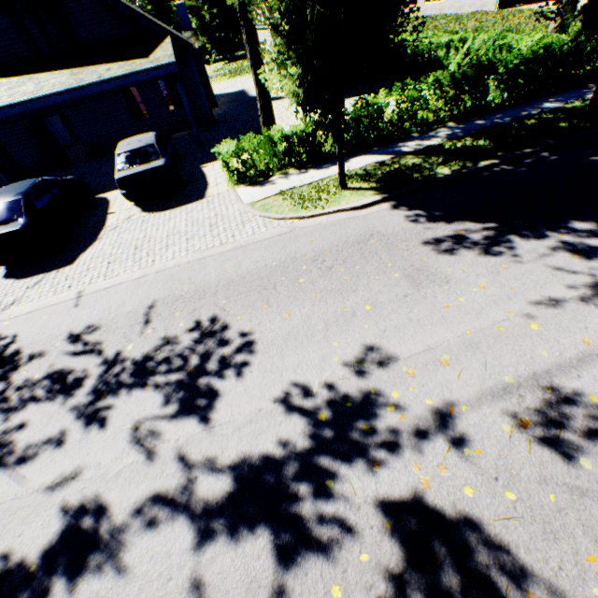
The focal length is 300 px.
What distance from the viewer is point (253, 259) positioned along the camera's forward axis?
22.8 feet

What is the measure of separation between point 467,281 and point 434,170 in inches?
175

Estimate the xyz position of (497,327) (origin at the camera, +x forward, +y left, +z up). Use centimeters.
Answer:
(453, -301, -43)

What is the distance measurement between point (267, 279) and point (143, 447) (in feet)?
11.9

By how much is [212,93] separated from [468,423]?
23201 millimetres

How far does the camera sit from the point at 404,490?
131 inches

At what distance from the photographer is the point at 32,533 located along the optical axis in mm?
3695

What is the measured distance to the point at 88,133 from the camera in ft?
52.2

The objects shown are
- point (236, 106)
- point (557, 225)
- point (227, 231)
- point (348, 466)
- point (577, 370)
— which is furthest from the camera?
point (236, 106)

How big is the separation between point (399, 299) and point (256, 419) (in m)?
3.12

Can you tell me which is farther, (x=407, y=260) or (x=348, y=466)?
(x=407, y=260)

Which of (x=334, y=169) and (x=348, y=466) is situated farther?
(x=334, y=169)

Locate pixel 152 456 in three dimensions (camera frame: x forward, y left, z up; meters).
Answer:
(4.11, 2.01, -2.16)

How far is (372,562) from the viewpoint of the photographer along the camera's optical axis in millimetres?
2971

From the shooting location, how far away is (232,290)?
6309 mm

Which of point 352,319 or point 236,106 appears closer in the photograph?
point 352,319

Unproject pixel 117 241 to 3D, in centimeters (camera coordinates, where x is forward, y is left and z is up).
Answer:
(877, 533, 168)

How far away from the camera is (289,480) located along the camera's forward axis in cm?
360

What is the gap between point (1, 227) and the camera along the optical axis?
802cm

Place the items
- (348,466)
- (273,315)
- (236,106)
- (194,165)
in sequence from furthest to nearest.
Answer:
(236,106)
(194,165)
(273,315)
(348,466)

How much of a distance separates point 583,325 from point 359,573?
175 inches

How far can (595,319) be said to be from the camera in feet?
14.3

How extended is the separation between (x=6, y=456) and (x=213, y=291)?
13.4 ft
